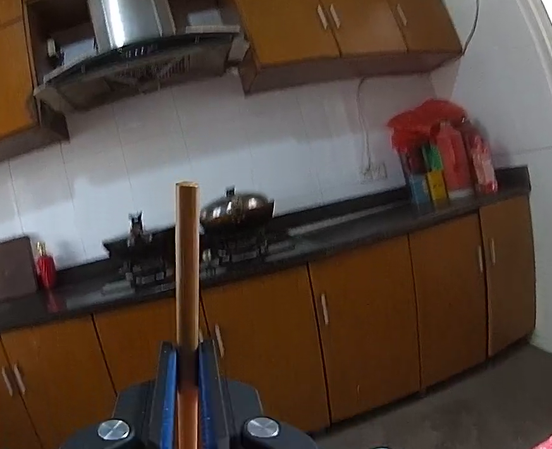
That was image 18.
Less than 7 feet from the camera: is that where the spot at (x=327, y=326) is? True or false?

true

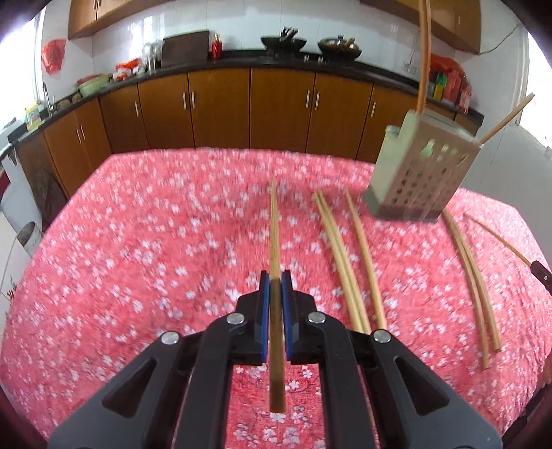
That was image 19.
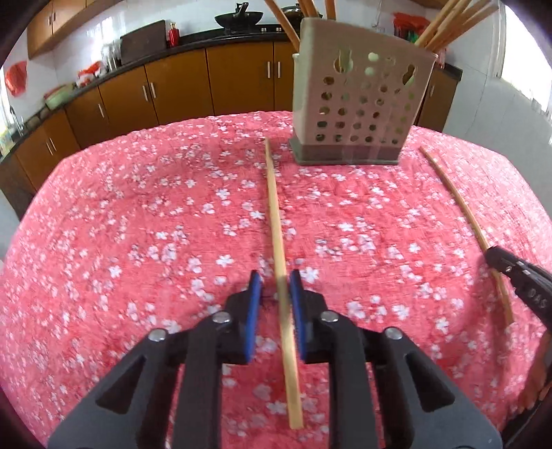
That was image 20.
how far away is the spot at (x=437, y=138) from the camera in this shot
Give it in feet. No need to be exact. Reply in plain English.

1 foot from the camera.

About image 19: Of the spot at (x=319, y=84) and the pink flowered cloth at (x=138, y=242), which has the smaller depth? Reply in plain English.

The nearer one is the pink flowered cloth at (x=138, y=242).

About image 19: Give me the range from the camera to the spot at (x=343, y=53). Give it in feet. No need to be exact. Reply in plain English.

3 feet from the camera.

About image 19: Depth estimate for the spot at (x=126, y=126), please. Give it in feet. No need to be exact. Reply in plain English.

The camera is 4 feet from the spot at (x=126, y=126).

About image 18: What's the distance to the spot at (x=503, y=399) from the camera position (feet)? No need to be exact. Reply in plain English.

Roughly 4 feet.

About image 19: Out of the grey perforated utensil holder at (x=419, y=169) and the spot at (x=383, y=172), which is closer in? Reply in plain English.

The grey perforated utensil holder at (x=419, y=169).

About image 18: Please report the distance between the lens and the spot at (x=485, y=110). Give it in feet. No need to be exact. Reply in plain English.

Looks like 6 feet.

